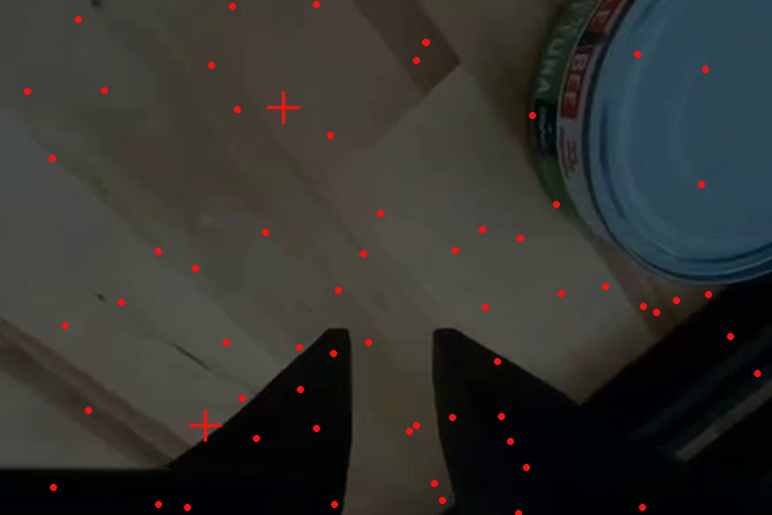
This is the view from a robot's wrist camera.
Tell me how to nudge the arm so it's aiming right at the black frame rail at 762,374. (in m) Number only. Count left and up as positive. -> (-0.115, -0.038)
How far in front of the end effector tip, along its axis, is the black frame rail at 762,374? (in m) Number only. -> 0.051
